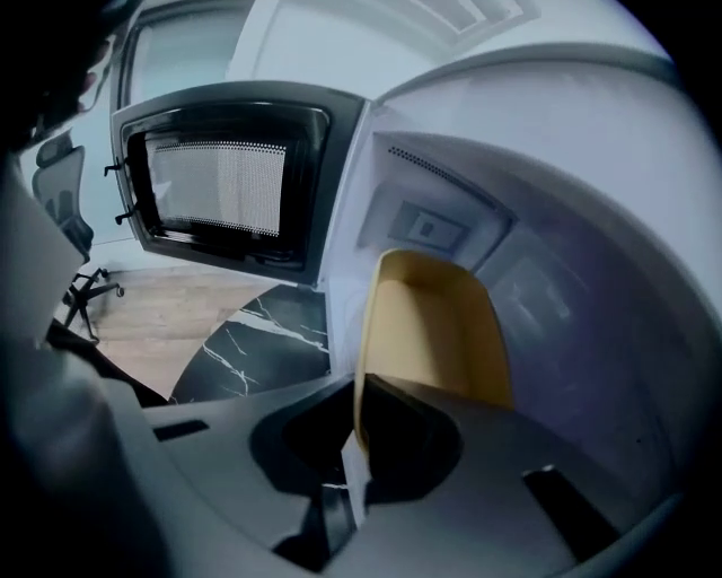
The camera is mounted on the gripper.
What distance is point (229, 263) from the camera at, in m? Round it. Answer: 0.22 m
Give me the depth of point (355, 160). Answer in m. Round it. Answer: 0.13 m
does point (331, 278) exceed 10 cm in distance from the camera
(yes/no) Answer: yes
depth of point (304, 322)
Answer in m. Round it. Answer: 0.23 m
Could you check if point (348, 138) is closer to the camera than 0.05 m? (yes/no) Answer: no
